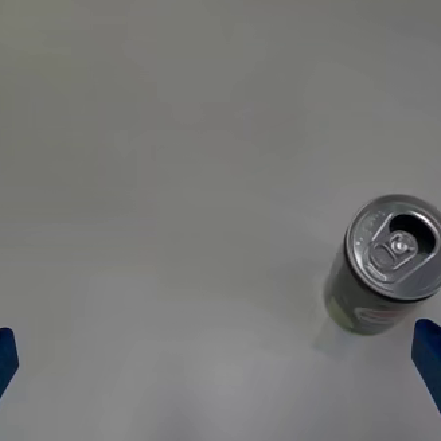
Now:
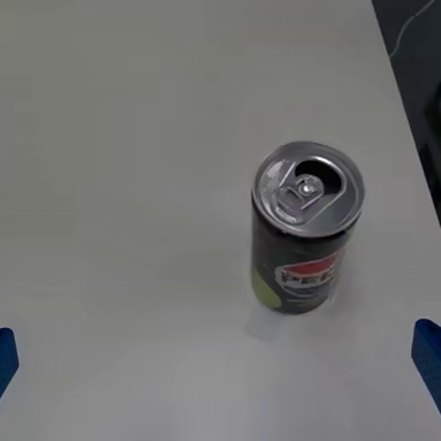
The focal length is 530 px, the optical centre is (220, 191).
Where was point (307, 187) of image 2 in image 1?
[400, 244]
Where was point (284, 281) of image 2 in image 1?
[361, 316]
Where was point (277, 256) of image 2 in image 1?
[360, 299]
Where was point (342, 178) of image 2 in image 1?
[436, 237]
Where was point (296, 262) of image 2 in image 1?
[378, 309]
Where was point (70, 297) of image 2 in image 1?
[151, 294]
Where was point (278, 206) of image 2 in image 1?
[370, 262]
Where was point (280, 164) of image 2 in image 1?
[375, 216]
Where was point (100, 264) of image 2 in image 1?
[179, 263]
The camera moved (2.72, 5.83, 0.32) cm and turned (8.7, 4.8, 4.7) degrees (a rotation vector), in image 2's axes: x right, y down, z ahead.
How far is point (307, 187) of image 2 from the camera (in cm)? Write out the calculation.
In image 1: (400, 244)
Lens distortion: small
With the camera's turn undone = (400, 244) rotated by (-8.7, -4.8, -4.7) degrees = (362, 311)
Disparity in y = 311 − 187 = 124 px
Pixels from centre = 311 − 191 = 120 px
Depth = (focal length × move down − pixels from centre × move ahead) / disparity = (530 × 5.83 − 120 × 0.32) / 124 = (3089.9 − 38.4) / 124 = 3051.5 / 124 = 24.6 cm
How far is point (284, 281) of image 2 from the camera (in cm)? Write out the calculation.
In image 1: (361, 316)
Lens distortion: small
With the camera's turn undone = (361, 316) rotated by (-8.7, -4.8, -4.7) degrees = (333, 391)
Disparity in y = 391 − 281 = 110 px
Pixels from centre = 391 − 191 = 200 px
Depth = (focal length × move down − pixels from centre × move ahead) / disparity = (530 × 5.83 − 200 × 0.32) / 110 = (3089.9 − 64) / 110 = 3025.9 / 110 = 27.5 cm
